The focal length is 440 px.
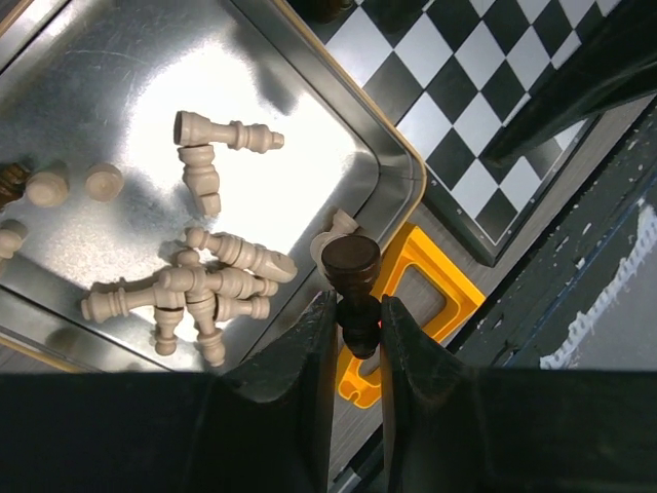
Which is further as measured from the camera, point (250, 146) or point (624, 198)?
point (624, 198)

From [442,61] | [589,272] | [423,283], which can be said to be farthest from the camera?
[589,272]

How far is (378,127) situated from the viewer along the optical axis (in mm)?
241

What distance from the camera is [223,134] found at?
0.234 metres

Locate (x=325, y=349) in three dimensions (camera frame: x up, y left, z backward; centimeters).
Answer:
(-2.3, 0.0, -9.9)

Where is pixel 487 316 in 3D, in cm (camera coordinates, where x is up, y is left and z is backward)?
(-6.0, -13.6, -37.0)

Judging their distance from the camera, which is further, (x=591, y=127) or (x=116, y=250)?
(x=591, y=127)

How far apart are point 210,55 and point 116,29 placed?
44mm

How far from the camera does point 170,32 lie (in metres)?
0.229

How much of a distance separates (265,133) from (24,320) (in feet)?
0.497

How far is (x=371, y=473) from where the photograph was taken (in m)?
0.354

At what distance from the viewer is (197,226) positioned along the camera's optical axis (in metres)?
0.255

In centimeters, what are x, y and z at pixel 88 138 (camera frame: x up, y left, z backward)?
(5.3, 11.6, -22.5)

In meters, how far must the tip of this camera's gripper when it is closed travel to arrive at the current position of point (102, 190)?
0.131

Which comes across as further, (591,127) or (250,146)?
(591,127)

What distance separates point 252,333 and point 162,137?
12.6 cm

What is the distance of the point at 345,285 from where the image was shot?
0.120m

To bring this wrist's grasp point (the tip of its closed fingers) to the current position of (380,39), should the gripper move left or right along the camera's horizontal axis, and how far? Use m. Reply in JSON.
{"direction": "right", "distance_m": 0.022}

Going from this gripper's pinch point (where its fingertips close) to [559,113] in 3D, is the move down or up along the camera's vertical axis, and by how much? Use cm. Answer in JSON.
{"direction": "up", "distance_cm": 5.3}

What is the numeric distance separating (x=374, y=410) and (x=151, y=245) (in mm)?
207

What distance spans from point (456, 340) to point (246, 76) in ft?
0.848

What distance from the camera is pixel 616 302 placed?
0.440 metres

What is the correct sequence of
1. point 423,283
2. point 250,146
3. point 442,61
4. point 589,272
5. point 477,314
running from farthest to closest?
point 589,272
point 477,314
point 423,283
point 442,61
point 250,146

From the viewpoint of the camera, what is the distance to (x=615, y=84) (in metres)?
0.107

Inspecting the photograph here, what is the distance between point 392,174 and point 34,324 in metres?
0.209

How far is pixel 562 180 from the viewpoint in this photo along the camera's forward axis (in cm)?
37.1

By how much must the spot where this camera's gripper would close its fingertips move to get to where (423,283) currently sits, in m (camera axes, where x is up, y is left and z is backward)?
(-0.010, -0.064, -0.185)
